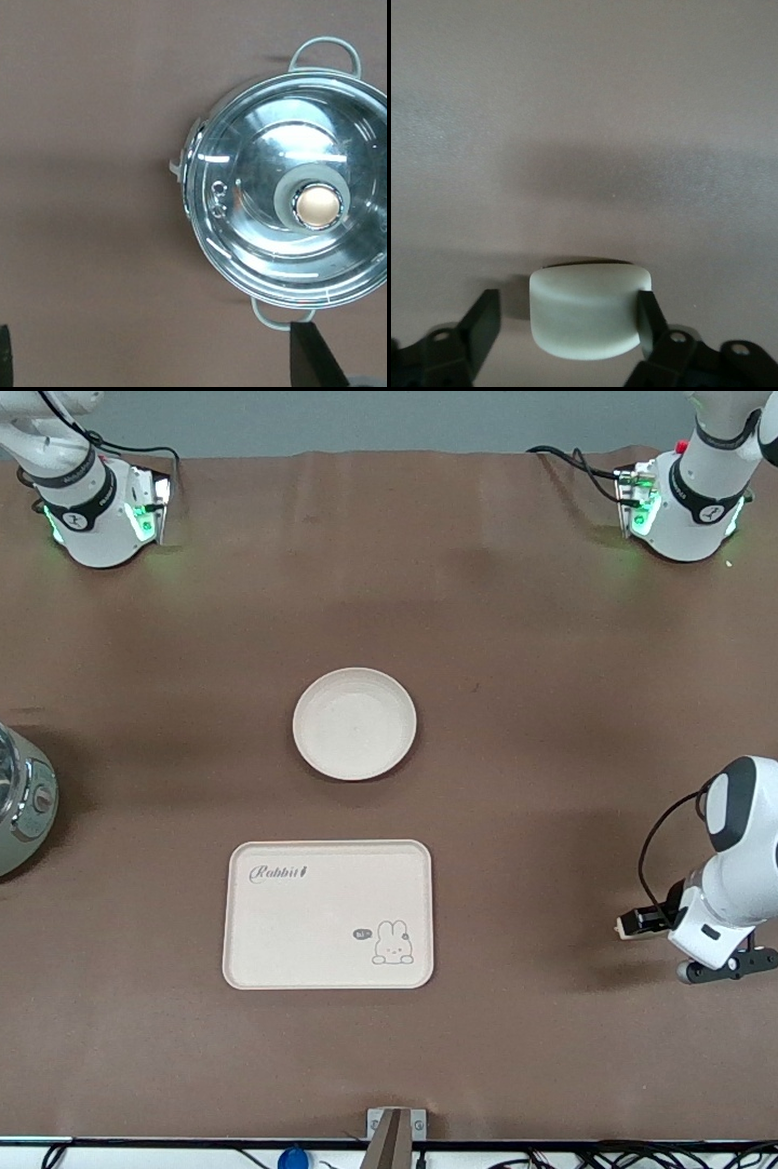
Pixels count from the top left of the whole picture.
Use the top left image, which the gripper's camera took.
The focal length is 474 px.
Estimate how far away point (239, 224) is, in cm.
51.5
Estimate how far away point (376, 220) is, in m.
0.519
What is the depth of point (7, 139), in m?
0.623
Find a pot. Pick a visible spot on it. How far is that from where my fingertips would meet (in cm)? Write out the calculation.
Where the fingertips would meet: pixel (151, 331), depth ≈ 16.4 cm
Pot: pixel (310, 189), depth ≈ 42.1 cm
Ahead = object depth − fingertip depth = 42.1 − 16.4 = 25.7 cm
Right of the fingertips ≈ 12.5 cm
Down from the fingertips ≈ -3.3 cm
Straight-line distance = √(ahead² + right² + down²) = √(25.7² + 12.5² + (-3.3)²) = 28.8 cm
